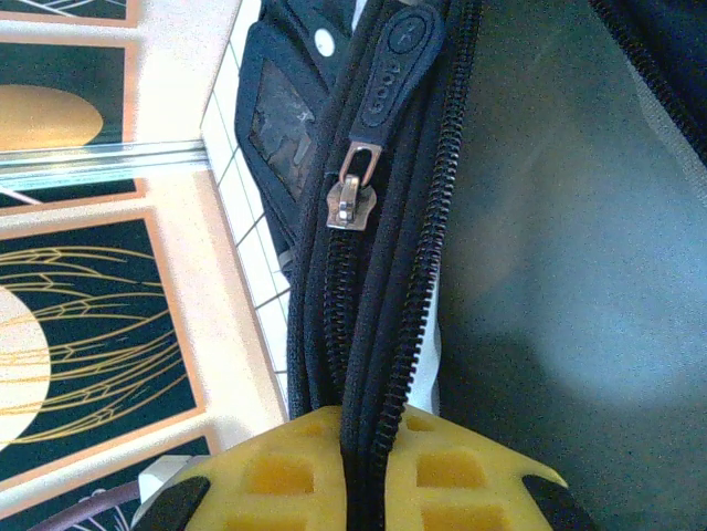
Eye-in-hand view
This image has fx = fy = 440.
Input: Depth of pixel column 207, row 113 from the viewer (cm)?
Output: Roughly 63.9 cm.
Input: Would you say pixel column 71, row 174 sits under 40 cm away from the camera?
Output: nope
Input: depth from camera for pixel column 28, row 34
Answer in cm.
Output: Approximately 42.3 cm.
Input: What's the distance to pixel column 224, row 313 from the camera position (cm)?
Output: Somewhere near 70.9 cm.
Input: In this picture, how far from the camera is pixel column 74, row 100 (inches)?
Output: It's roughly 20.9 in from the lens.
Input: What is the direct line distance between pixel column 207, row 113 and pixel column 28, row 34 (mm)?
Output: Roughly 239 mm in a straight line.
